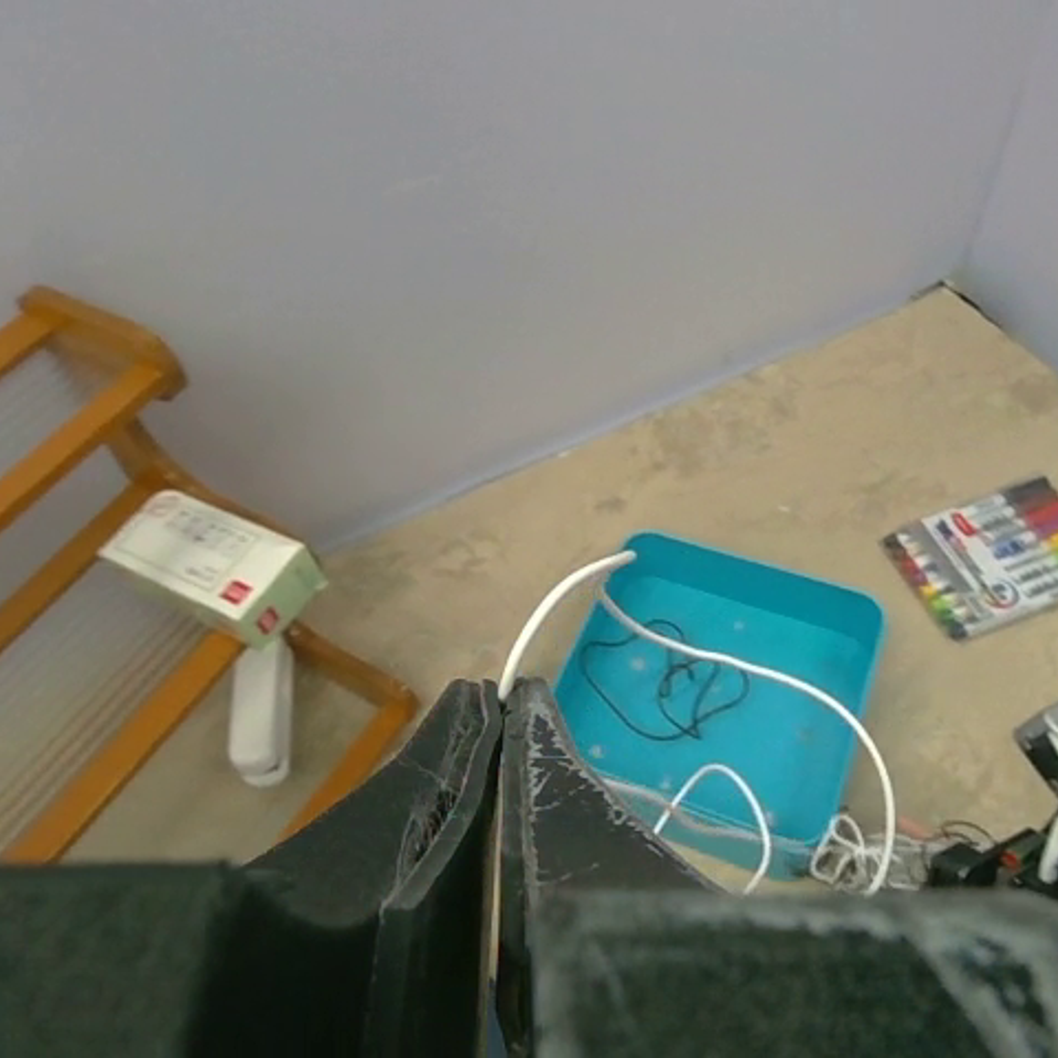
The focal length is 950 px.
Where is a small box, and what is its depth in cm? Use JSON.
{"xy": [239, 571], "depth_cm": 49.9}
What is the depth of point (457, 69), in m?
0.533
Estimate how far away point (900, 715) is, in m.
0.631
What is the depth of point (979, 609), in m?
0.663
